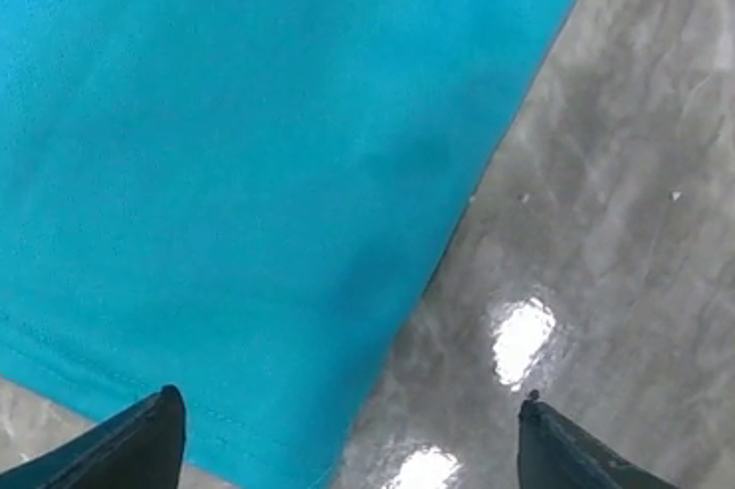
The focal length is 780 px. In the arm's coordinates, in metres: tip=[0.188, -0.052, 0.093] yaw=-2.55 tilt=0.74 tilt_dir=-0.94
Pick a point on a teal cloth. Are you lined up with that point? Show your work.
Teal cloth: pixel (129, 119)
Spot straight below the gripper: (372, 341)
Offset right in the picture ≈ -0.072 m
Offset up in the picture ≈ 0.065 m
Picture right, in the arm's axes = (cos(yaw), sin(yaw)) = (cos(-2.55), sin(-2.55)) = (-0.830, -0.558)
Picture up, in the arm's axes = (-sin(yaw), cos(yaw)) = (0.558, -0.830)
Move = offset right × picture right + offset up × picture up = -0.072 × (-0.830, -0.558) + 0.065 × (0.558, -0.830) = (0.096, -0.014) m
Target = tip + move = (0.188, -0.052) + (0.096, -0.014) = (0.284, -0.066) m
Distance to move = √(0.096² + (-0.014)²) = 0.097 m
Lined up (within 0.02 m)? 0.097 ≥ 0.02, so no
